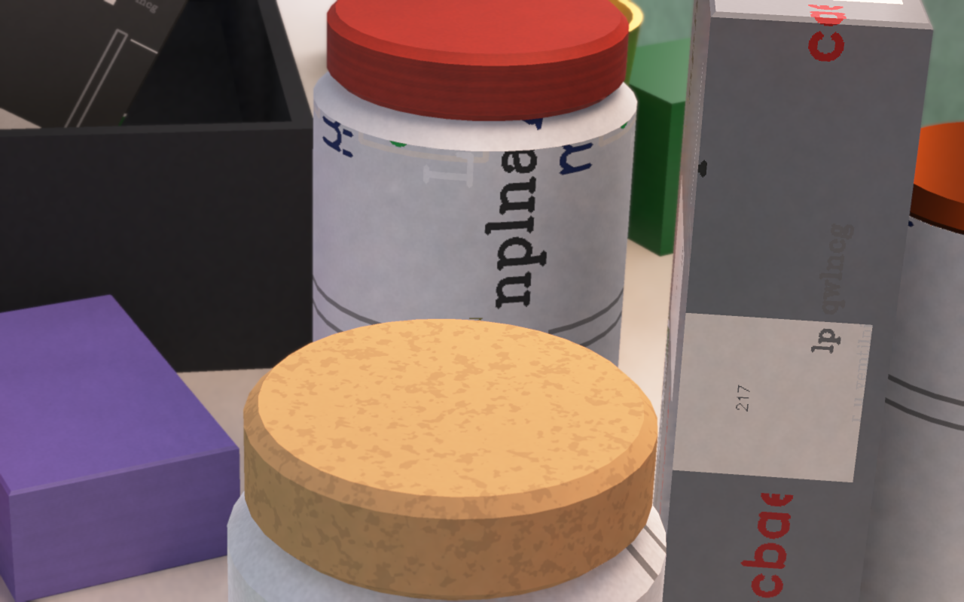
Q1. Say the depth of the spot at pixel column 343, row 387. Use inches. Format: JSON
A1. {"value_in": 11.0}

Q2. Is the spot at pixel column 608, row 524 more in the foreground than the spot at pixel column 290, row 278? Format: JSON
A2. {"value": true}

Q3. The spot at pixel column 608, row 524 and the jar at column 446, row 472: distance? Use inches. Format: JSON
A3. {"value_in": 0.9}

Q4. How much more remote from the camera is the spot at pixel column 599, row 342 than the spot at pixel column 521, row 418? Use inches. Format: JSON
A4. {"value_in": 7.8}

